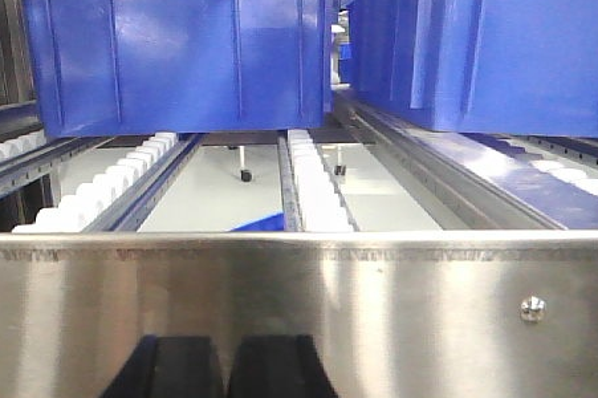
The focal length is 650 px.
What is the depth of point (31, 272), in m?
0.241
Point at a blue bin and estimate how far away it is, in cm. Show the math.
Position in the image: (211, 48)
Endpoints: (32, 57), (329, 45)
Size in the image = √((329 - 32)² + (57 - 45)²) = 297 px
Physical size ≈ 31.5 cm
Distance = focal length × physical size / size in the image = 650 × 31.5 / 297 = 68.9 cm
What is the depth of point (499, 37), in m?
0.453
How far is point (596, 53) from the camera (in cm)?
45.1
